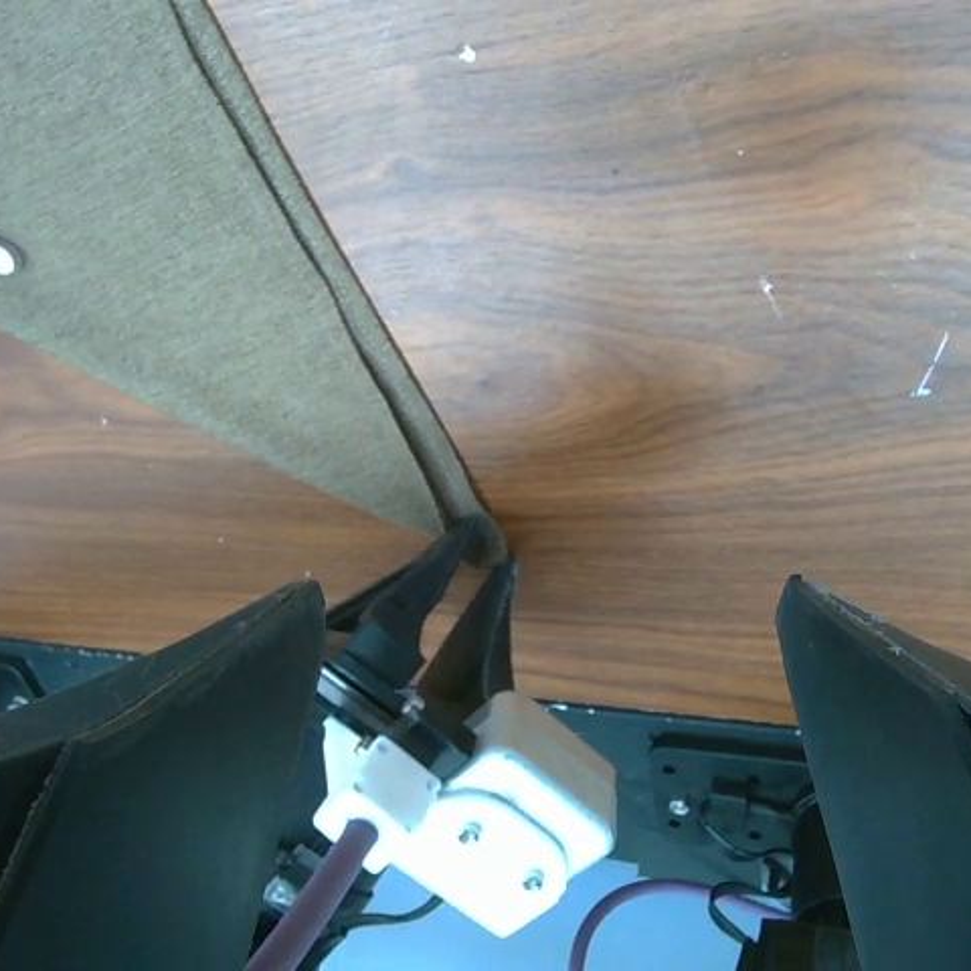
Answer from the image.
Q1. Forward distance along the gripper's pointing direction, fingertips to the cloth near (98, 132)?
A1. Looks like 21.9 cm.

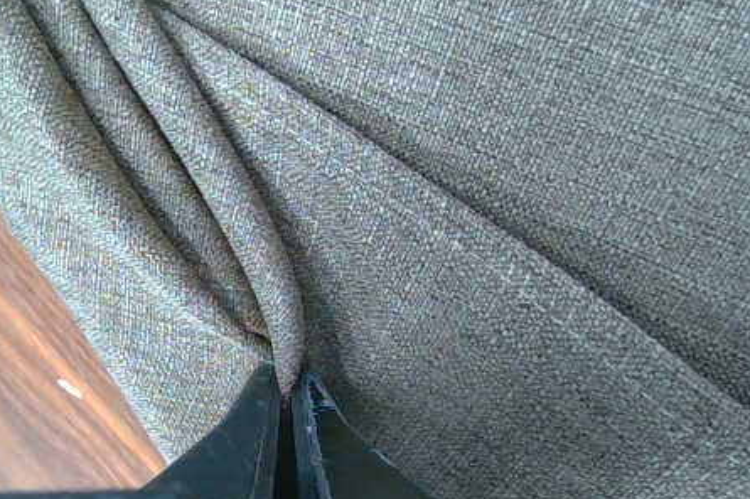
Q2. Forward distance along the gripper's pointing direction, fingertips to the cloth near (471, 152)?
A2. Looks like 1.2 cm.

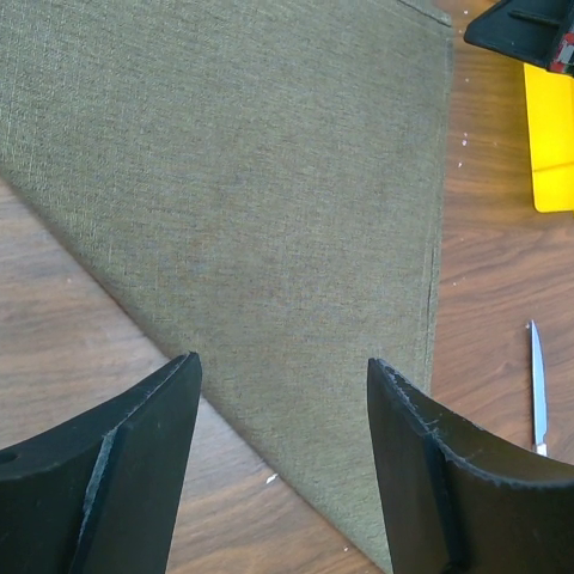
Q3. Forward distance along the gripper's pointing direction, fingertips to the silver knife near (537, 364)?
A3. Looks like 16.1 cm.

